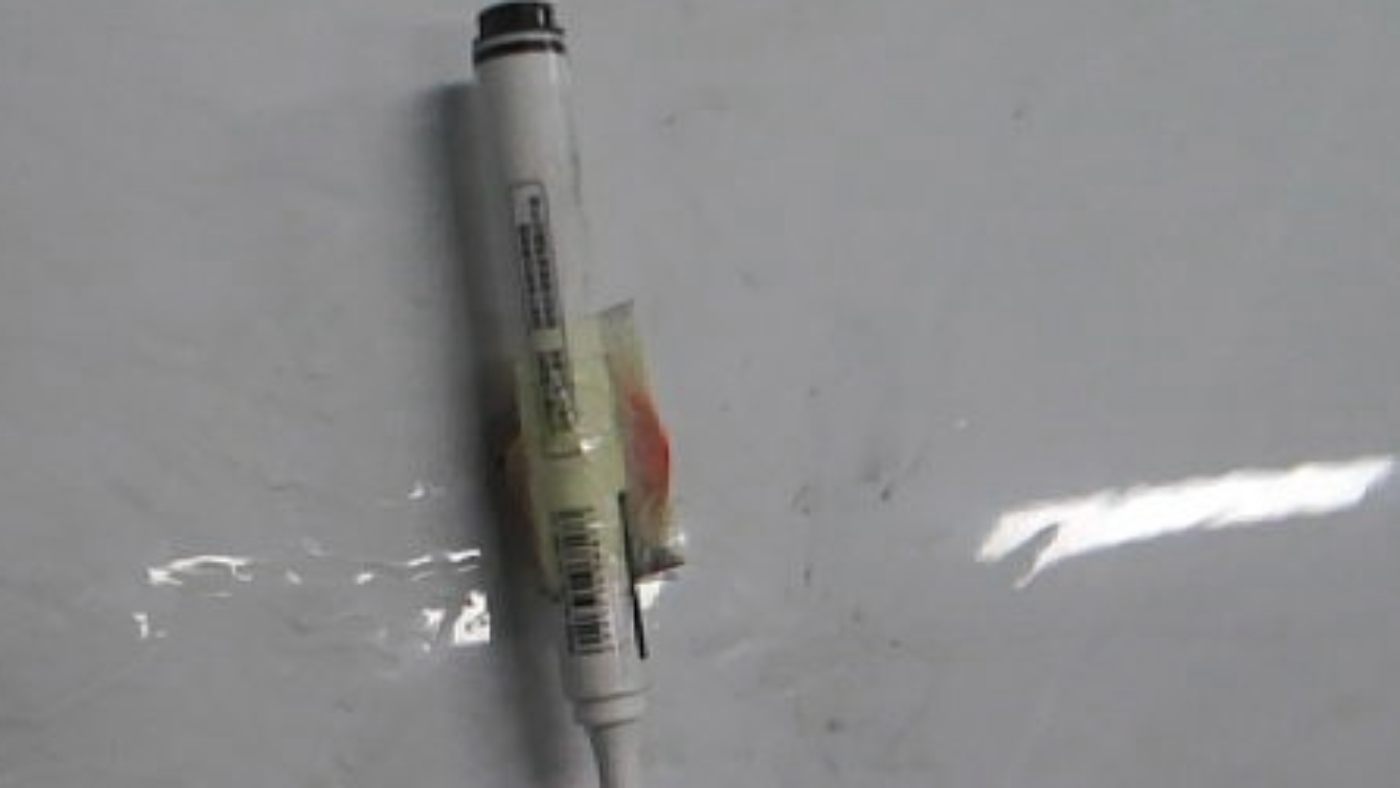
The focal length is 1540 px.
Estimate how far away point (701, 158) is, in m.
0.263
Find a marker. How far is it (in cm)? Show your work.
Location: (566, 400)
Opposite edges: (523, 430), (616, 418)
Size in pixels = √((616 - 523)² + (430 - 418)²) = 94 px
Physical size ≈ 1.5 cm
Depth = focal length × physical size / size in pixels = 1540 × 1.5 / 94 = 24.6 cm
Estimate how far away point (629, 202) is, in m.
0.259
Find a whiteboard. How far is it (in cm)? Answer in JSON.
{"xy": [1097, 252], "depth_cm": 29.1}
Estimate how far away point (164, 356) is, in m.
0.235
